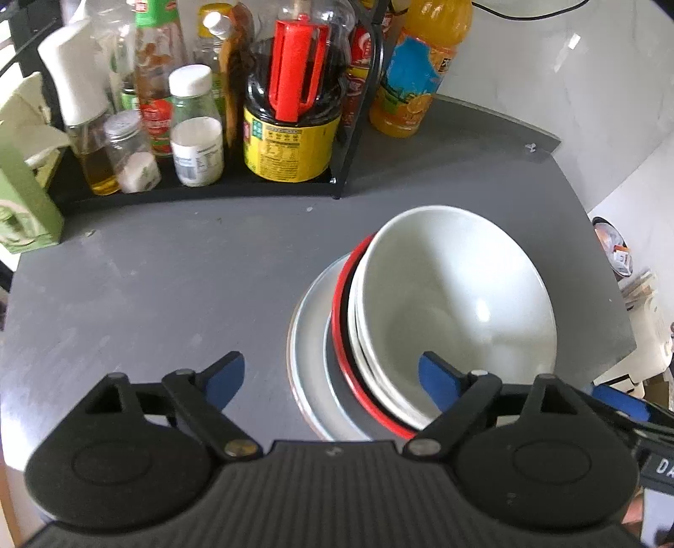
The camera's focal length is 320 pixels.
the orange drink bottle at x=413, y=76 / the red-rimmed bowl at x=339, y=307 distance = 13.6 inches
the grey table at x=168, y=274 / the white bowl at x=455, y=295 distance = 10.9 inches
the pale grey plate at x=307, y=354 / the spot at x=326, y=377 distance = 1.0 inches
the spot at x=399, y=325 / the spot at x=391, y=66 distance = 13.9 inches
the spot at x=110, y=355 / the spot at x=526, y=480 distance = 12.7 inches
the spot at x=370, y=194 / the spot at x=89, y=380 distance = 15.2 inches
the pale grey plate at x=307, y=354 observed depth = 9.7 inches
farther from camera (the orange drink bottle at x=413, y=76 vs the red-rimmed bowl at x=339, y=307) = the orange drink bottle
